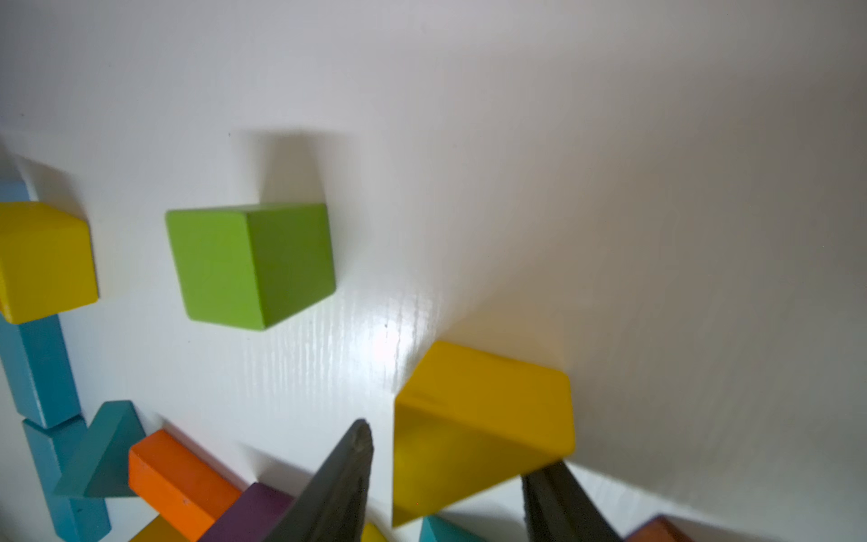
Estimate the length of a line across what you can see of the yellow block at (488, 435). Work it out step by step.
True size ≈ 4.3 cm
Opposite edges: (394, 433), (574, 437)
Size in the image = √((574 − 394)² + (437 − 433)²) = 180 px
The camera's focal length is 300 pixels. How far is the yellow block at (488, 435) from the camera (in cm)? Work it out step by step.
Distance = focal length × true size ÷ size in the image = 300 × 4.3 ÷ 180 = 7.2 cm
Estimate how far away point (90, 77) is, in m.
0.116
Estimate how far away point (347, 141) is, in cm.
9.3
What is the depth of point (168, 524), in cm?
16.8
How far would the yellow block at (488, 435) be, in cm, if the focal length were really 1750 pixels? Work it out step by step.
Distance = focal length × true size ÷ size in the image = 1750 × 4.3 ÷ 180 = 41.8 cm
